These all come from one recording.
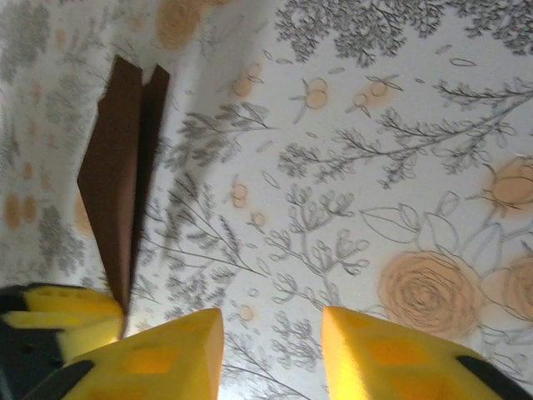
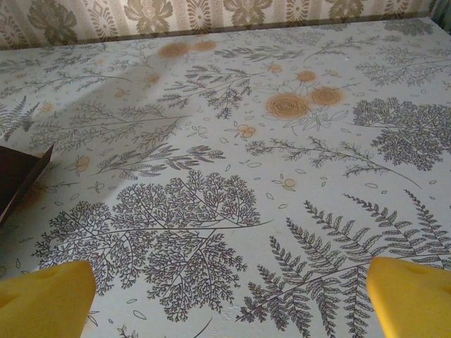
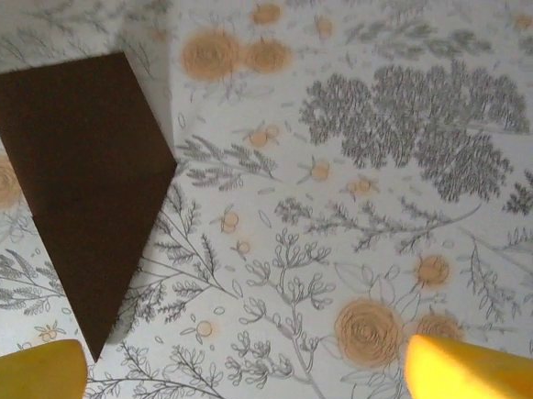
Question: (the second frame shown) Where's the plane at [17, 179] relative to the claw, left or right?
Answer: Left.

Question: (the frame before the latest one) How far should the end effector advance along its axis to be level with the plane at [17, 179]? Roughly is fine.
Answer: 119 millimeters.

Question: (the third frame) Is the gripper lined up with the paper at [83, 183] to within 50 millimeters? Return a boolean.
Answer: False

